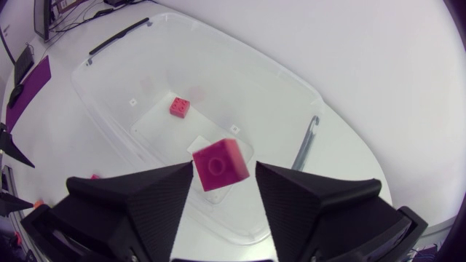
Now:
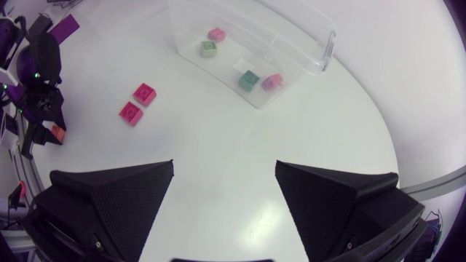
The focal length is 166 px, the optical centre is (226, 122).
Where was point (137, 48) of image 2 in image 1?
[93, 121]
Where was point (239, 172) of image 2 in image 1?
out of view
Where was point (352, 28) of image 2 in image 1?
[351, 68]
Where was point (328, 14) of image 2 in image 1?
[320, 51]
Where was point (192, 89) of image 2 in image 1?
hidden
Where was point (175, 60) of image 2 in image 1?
[125, 141]
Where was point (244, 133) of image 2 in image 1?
[196, 232]
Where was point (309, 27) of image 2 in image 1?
[283, 102]
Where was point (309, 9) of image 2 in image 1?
[282, 75]
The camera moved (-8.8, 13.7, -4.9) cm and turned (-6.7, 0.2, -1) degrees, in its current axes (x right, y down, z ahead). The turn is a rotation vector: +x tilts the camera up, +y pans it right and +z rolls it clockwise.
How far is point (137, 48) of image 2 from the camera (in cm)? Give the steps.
Same point in image 1: (93, 121)
Lens distortion: too large to triangulate
Estimated depth ~ 33.0 cm
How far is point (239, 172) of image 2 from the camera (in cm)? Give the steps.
Same point in image 1: out of view, so can't triangulate
Estimated depth ~ 27.3 cm
